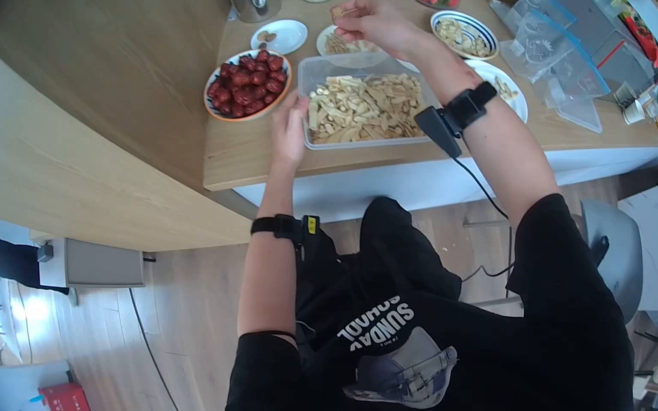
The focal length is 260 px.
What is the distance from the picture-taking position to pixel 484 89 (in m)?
0.24

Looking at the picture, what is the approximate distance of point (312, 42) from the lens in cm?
51.4

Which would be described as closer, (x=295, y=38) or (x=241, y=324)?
(x=241, y=324)

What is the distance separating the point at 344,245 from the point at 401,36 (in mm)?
1038

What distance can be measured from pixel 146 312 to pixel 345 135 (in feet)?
5.21

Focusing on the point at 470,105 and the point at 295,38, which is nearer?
the point at 470,105

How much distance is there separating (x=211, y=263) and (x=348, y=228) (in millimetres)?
732

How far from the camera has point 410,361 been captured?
0.972 ft

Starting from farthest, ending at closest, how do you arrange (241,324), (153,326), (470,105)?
(153,326)
(241,324)
(470,105)

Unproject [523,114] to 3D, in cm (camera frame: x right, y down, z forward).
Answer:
(41.0, -19.4, 42.1)

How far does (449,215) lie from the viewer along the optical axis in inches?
48.80

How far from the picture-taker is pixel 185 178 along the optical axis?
15.50 inches

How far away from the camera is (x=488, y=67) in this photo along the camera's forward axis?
448mm

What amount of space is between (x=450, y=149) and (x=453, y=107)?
2.11 inches

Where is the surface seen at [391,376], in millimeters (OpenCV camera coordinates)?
(79, 225, 285)

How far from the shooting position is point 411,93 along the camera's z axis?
1.380 feet

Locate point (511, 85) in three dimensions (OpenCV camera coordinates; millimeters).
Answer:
(402, -268, 437)

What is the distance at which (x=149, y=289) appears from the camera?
1.23m

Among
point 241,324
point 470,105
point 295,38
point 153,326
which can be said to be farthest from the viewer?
point 153,326

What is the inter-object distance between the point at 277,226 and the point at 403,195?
581 millimetres

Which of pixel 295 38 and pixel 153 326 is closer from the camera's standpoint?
pixel 295 38

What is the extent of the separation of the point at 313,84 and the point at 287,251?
28.6 centimetres

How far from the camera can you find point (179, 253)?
124.1 centimetres
